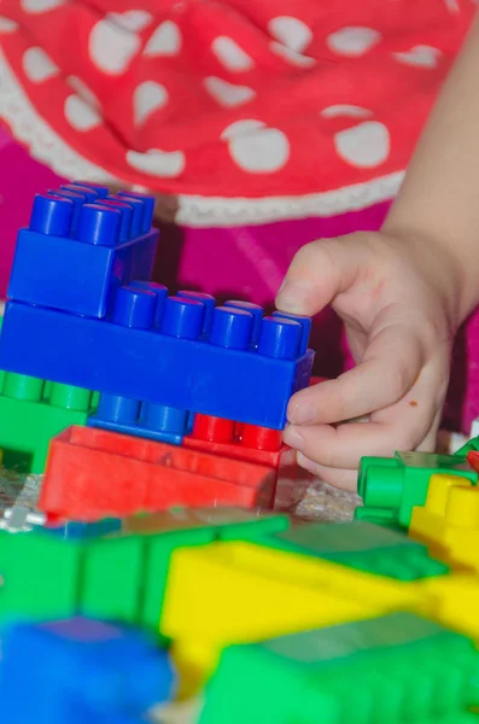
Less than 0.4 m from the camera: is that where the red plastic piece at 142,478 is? no
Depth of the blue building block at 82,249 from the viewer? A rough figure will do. 0.60 m
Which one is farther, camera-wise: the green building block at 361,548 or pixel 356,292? pixel 356,292
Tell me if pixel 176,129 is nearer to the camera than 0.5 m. no
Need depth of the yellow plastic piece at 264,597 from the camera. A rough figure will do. 0.41 m
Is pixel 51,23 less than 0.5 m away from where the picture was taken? no
